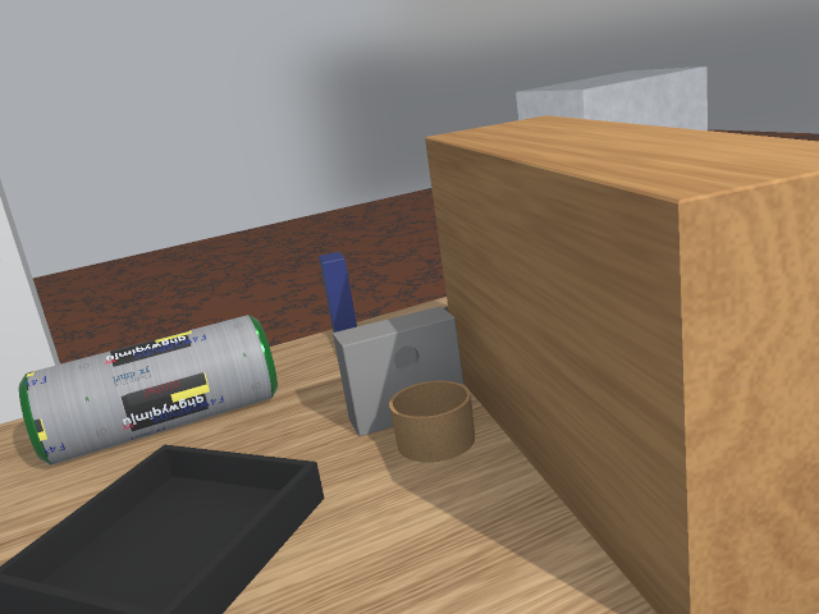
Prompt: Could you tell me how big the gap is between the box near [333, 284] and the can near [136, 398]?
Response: Approximately 7.2 centimeters.

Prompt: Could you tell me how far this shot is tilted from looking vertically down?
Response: Approximately 71 degrees.

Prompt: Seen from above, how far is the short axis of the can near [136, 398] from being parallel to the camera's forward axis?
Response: Approximately 23 degrees.

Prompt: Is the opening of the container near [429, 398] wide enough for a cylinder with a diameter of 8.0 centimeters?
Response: No.

